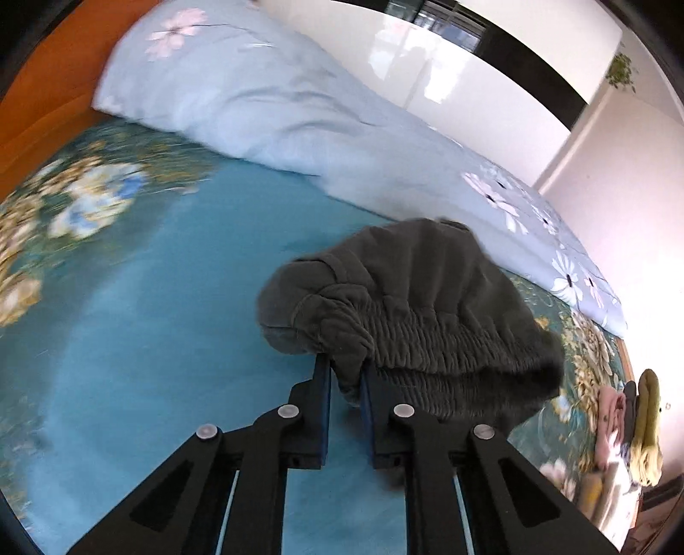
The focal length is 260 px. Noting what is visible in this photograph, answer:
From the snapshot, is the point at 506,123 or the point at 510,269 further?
the point at 506,123

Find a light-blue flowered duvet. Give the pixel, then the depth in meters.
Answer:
(278, 106), 0.358 meters

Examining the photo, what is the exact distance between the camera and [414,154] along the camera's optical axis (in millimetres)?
481

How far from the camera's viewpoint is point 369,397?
0.272 feet

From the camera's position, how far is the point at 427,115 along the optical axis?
1.226 meters

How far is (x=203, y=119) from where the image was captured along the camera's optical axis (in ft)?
1.111

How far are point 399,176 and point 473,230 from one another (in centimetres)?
17.2

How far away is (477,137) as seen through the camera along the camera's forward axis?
124.6 cm

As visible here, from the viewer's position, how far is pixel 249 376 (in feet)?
0.701

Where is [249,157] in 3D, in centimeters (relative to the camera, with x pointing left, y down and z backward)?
(15.0, -22.5, -37.4)

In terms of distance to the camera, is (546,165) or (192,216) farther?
(546,165)

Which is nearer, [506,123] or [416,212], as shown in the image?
[416,212]

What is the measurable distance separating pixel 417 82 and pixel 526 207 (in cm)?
101.3

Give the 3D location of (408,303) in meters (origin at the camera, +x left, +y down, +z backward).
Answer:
(-0.046, 0.007, -0.175)

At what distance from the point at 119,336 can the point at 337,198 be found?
354 millimetres

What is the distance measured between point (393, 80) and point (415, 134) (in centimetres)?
92.0

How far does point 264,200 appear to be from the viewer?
1.140 ft

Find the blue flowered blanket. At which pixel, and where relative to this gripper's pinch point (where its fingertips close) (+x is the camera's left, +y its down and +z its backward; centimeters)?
(149, 320), offset (18.5, -0.8, -7.4)

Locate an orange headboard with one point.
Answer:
(38, 85)

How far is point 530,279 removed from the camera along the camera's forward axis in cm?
48.1
